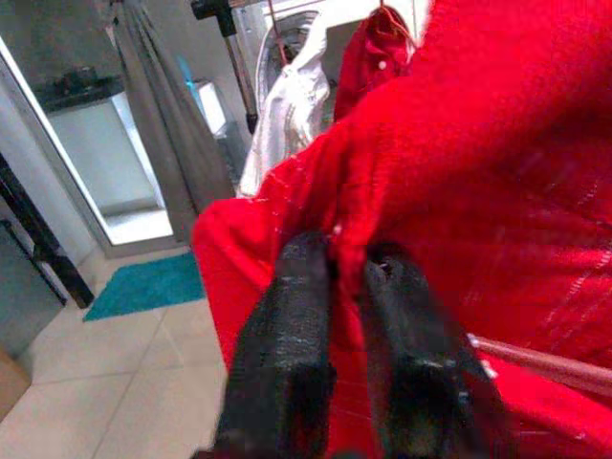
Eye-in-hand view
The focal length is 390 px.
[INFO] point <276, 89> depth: 50.7 centimetres
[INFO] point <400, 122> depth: 8.1 centimetres
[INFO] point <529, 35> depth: 7.6 centimetres
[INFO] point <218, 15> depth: 57.2 centimetres
